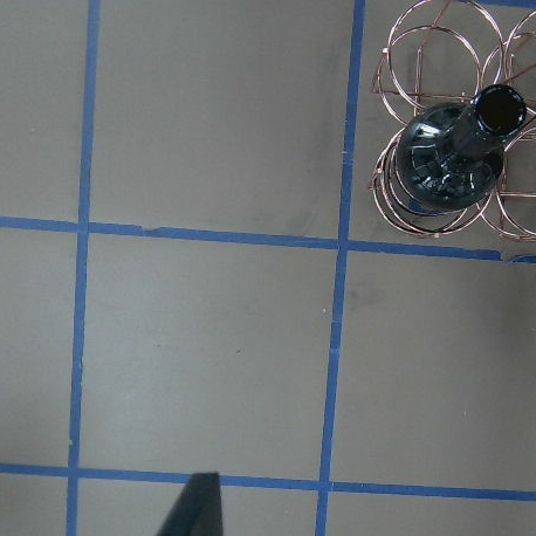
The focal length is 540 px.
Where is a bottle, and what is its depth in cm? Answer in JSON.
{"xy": [449, 149], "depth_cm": 32.5}
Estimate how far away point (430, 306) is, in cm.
52.7
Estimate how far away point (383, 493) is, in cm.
54.0
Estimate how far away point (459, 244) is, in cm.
52.3
